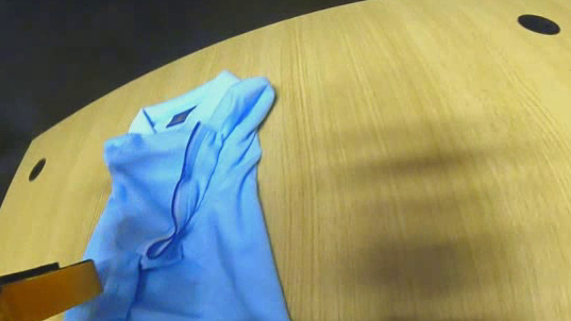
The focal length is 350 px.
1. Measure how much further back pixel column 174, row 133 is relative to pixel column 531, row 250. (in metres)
0.192 m behind.
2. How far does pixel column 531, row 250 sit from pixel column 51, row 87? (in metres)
Looks like 0.794 m.
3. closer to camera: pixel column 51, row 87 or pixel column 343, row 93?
Pixel column 343, row 93 is the nearer one.
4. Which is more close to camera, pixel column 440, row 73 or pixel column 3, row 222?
Going with pixel column 440, row 73.
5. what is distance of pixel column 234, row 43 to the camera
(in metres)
Maybe 0.536 m.
